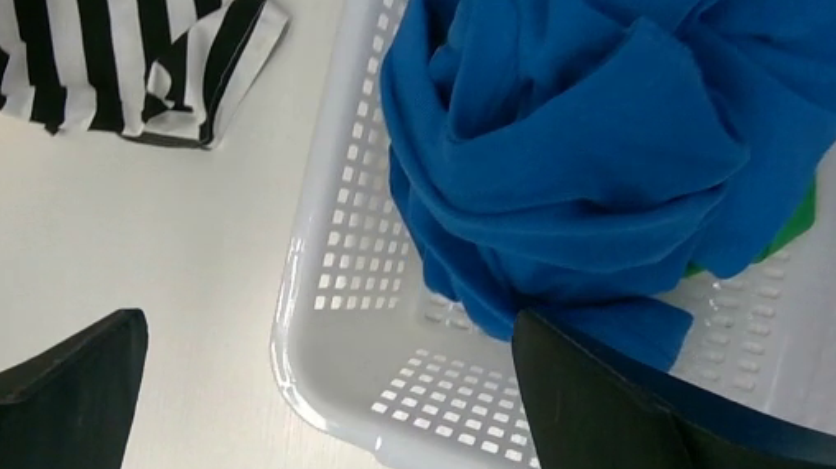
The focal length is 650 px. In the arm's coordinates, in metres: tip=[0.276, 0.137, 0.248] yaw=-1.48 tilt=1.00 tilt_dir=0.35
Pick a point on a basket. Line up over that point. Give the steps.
Basket: at (361, 315)
Where the gripper would land: (469, 301)
Gap right in the picture ≈ -0.058 m
Gap up in the picture ≈ -0.007 m
Picture right, in the arm's axes = (cos(yaw), sin(yaw)) = (cos(-1.48), sin(-1.48)) = (0.091, -0.996)
Picture up, in the arm's axes = (-sin(yaw), cos(yaw)) = (0.996, 0.091)
Move = gap right × picture right + gap up × picture up = -0.058 × (0.091, -0.996) + (-0.007) × (0.996, 0.091) = (-0.012, 0.057) m
Goal = tip + move = (0.276, 0.137) + (-0.012, 0.057) = (0.264, 0.194) m
Distance to move = √((-0.012)² + 0.057²) = 0.058 m
Lined up to begin with (within 0.02 m)? 0.058 ≥ 0.02, so no
